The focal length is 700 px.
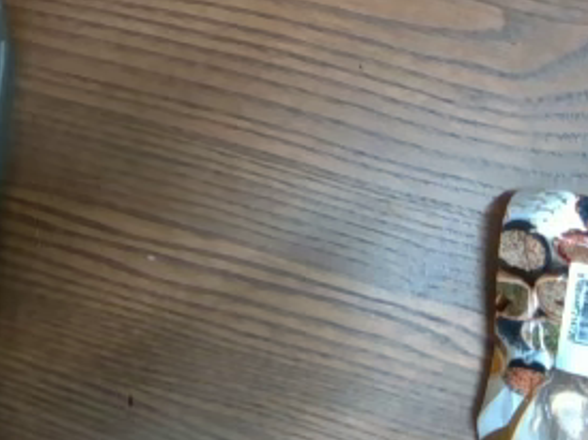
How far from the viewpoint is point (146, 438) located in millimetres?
290

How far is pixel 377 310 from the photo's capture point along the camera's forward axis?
29.2 cm

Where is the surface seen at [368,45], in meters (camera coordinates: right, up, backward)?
(0.030, 0.073, -0.294)

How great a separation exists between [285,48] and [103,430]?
0.18 meters

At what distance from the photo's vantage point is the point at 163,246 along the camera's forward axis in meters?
0.29

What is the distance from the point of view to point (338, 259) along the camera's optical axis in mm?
292

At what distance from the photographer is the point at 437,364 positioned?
0.958 ft

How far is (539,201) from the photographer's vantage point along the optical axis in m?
0.28

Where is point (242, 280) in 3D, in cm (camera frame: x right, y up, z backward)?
(-2.2, -2.6, -29.1)

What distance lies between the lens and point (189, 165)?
0.29 metres

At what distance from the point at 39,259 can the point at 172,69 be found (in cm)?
9.9

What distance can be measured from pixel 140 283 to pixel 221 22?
0.12 metres

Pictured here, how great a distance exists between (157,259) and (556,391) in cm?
16.5

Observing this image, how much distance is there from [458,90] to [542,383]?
12.1 centimetres

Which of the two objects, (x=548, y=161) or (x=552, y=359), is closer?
(x=552, y=359)

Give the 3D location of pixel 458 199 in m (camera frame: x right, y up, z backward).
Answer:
(0.067, 0.008, -0.293)

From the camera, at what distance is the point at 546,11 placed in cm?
29.6

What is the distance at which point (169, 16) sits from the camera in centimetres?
29.2

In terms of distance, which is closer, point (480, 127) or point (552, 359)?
point (552, 359)

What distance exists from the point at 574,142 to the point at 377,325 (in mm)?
111
